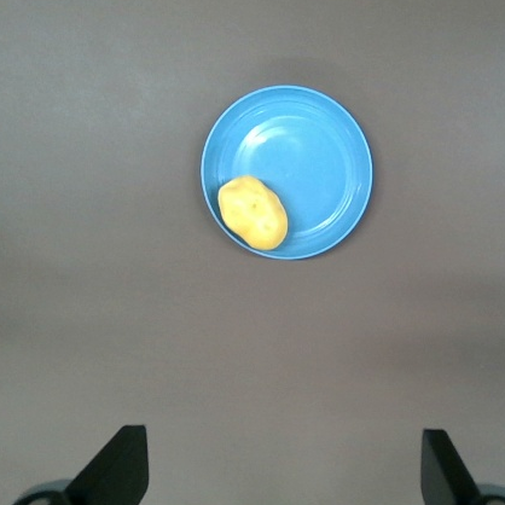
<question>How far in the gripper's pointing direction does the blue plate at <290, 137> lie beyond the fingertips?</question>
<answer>41.4 centimetres</answer>
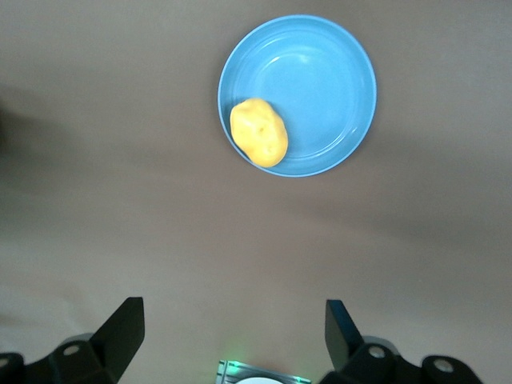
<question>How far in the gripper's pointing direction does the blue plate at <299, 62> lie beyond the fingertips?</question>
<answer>25.0 centimetres</answer>
